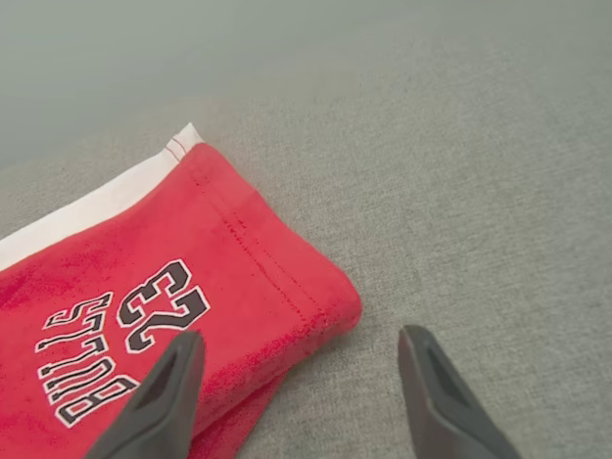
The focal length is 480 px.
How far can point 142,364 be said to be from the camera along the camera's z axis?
14.9 centimetres

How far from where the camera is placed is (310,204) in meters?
0.192

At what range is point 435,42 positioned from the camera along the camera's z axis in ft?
0.834

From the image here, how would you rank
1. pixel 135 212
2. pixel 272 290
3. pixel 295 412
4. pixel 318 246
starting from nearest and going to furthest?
pixel 295 412
pixel 272 290
pixel 318 246
pixel 135 212

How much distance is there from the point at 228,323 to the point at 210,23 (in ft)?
1.610

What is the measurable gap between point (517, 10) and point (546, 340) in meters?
0.189

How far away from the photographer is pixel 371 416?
0.123 meters

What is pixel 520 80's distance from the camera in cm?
20.7

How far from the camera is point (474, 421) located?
0.248 ft

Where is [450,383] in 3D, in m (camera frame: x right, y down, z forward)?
(0.026, 0.028, 0.085)

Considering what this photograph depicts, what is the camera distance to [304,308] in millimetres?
141

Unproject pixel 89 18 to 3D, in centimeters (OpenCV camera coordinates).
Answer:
(-23.2, -22.5, 54.6)

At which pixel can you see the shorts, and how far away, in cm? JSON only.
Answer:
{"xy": [13, 380], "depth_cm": 16.0}

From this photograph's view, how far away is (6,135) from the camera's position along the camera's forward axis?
62.7cm

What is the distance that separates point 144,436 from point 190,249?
4.57 inches

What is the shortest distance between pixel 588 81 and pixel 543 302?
10.5 cm

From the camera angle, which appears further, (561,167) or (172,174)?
(172,174)

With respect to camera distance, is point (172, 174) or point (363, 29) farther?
point (363, 29)
